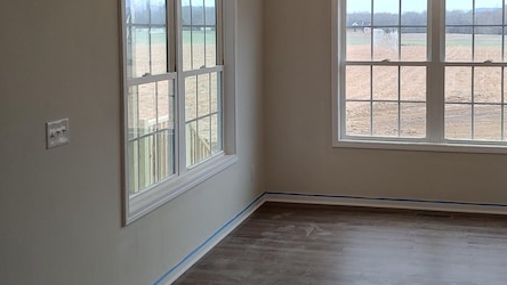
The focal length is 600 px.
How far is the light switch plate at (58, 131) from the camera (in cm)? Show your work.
Endpoints: (57, 119), (57, 146)
Actual size ≈ 12.2 cm
Size in pixels = 146 - 119 = 27 px
Depth = focal length * actual size / size in pixels = 600 * 12.2 / 27 = 271.1 cm
